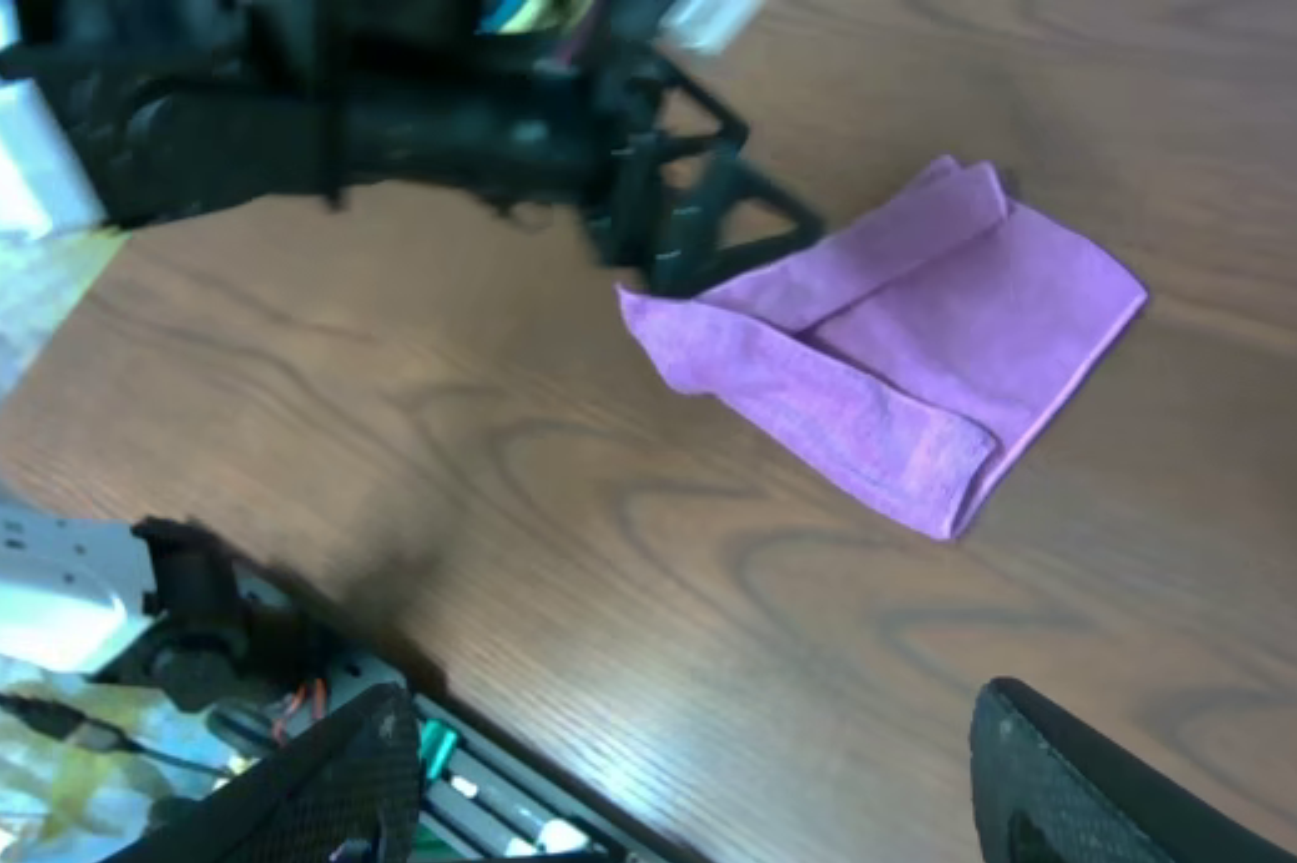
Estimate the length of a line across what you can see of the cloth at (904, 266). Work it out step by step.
Real size ≈ 22.0 cm
Edge pixels: (772, 435), (985, 165)
Size in pixels = sqrt((985 - 772)^2 + (435 - 165)^2) = 344 px
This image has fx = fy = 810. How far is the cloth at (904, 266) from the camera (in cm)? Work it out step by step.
Depth = focal length * real size / size in pixels = 810 * 22.0 / 344 = 51.8 cm
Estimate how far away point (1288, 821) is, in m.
0.359
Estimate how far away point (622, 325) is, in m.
0.599
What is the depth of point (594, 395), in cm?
58.2
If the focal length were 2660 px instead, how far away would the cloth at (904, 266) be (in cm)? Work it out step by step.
Depth = focal length * real size / size in pixels = 2660 * 22.0 / 344 = 170.1 cm
